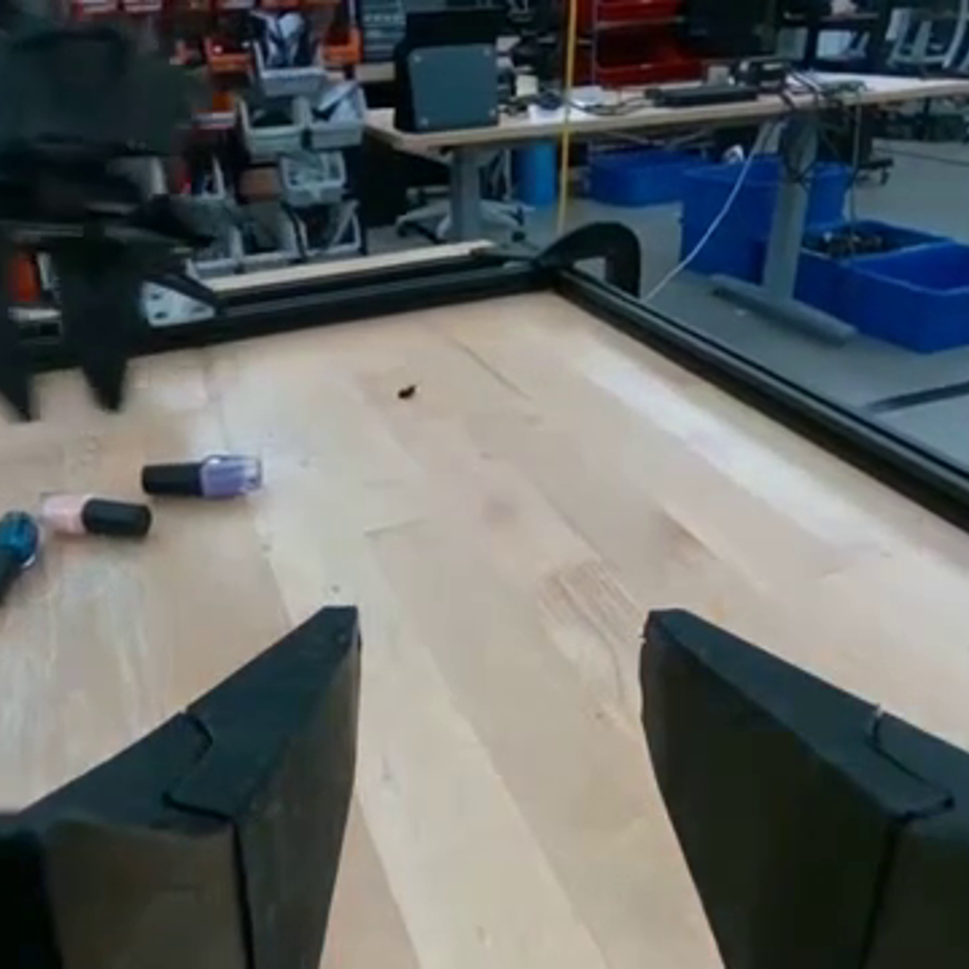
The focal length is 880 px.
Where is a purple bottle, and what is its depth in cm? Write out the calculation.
Pixel: (224, 475)
Edge pixels: (144, 476), (259, 476)
Size in the image = 259 - 144 = 115 px
Real size ~ 6.2 cm
Distance = focal length * real size / size in the image = 880 * 6.2 / 115 = 47.4 cm
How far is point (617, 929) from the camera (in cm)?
23.6
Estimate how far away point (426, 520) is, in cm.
42.6
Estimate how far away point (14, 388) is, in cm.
33.3
